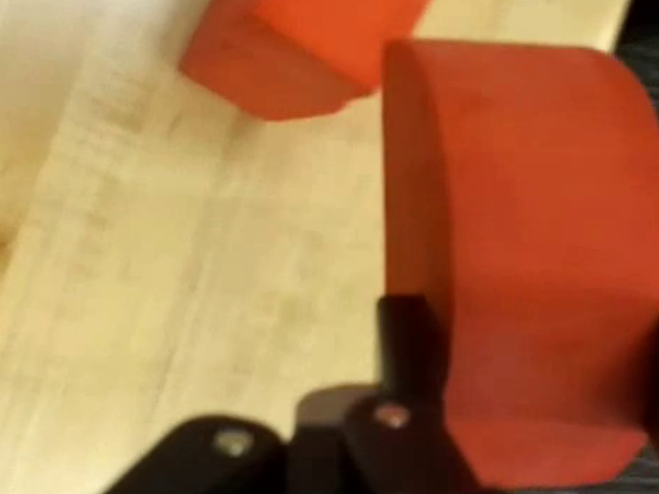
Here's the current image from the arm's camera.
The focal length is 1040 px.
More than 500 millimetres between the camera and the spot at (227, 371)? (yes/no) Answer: No
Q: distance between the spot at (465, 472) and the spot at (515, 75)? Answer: ~8.2 centimetres
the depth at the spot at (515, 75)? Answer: ~17.2 centimetres
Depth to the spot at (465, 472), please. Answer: ~11.1 centimetres
